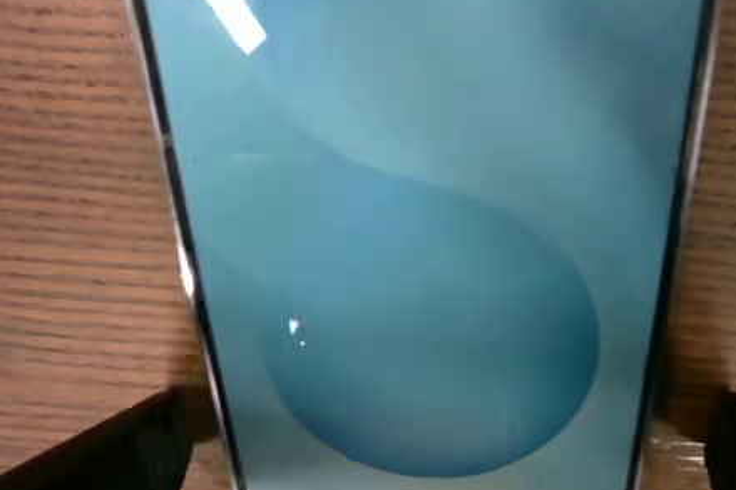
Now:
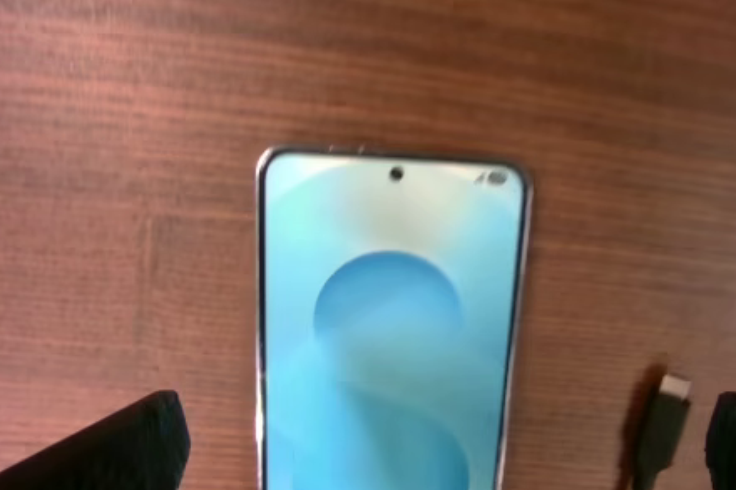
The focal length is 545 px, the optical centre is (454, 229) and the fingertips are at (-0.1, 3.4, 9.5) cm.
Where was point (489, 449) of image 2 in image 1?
[643, 282]
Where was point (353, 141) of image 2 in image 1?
out of view
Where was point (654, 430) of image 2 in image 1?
out of view
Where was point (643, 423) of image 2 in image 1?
out of view
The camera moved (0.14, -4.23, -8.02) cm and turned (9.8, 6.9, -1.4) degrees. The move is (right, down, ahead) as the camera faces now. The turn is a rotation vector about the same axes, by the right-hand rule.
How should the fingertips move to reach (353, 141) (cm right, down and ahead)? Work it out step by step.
In image 1: out of view, so can't triangulate
Depth ≈ 14.3 cm
Right of the camera = (x − centre x) × depth ÷ focal length = (353 − 454) × 14.3 ÷ 545 = -2.7 cm
Down from the camera = (y − centre y) × depth ÷ focal length = (141 − 229) × 14.3 ÷ 545 = -2.3 cm
Offset = (right, down, depth) − fingertips = (-2.7, -2.3, 14.3) − (-0.1, 3.4, 9.5) = (-2.6, -5.7, 4.8) cm
Between the fingers? no
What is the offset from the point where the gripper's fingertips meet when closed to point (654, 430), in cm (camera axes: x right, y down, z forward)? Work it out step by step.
In image 1: out of view, so can't triangulate
Depth ≈ 16.4 cm
Right of the camera = (x − centre x) × depth ÷ focal length = (654 − 454) × 16.4 ÷ 545 = 6.0 cm
Down from the camera = (y − centre y) × depth ÷ focal length = (430 − 229) × 16.4 ÷ 545 = 6.0 cm
Offset = (right, down, depth) − fingertips = (6.0, 6.0, 16.4) − (-0.1, 3.4, 9.5) = (6.1, 2.6, 6.9) cm
Between the fingers? no
